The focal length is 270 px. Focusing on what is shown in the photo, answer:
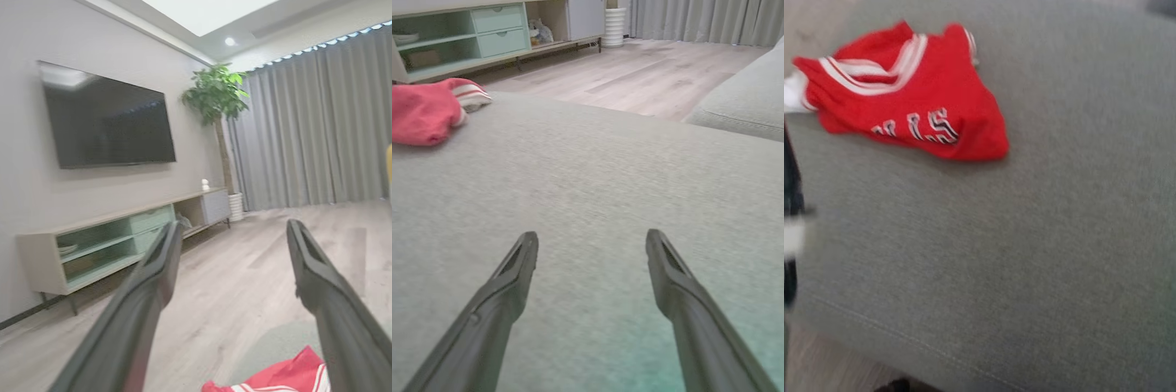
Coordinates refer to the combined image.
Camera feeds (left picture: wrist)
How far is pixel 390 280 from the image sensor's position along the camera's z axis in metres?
1.151

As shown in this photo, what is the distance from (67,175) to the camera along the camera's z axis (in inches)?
81.44

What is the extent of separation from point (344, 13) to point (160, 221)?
324.7cm

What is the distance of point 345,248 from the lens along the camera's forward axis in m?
1.692

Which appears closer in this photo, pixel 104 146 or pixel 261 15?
pixel 104 146

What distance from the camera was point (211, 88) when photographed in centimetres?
310.0

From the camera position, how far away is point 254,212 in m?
3.860

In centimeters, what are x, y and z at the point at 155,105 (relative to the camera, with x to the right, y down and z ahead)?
(-38.8, -88.7, 271.9)

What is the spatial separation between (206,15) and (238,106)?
972 mm

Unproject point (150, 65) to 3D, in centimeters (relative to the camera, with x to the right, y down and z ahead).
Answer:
(-46.3, -134.6, 286.3)

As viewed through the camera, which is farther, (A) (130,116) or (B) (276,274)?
(A) (130,116)

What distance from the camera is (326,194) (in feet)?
11.119

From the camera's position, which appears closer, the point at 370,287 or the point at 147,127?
the point at 370,287

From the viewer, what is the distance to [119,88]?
2.410m

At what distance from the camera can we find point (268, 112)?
12.202ft

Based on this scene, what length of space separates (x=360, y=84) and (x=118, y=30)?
275.0 cm

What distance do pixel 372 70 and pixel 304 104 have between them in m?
0.860
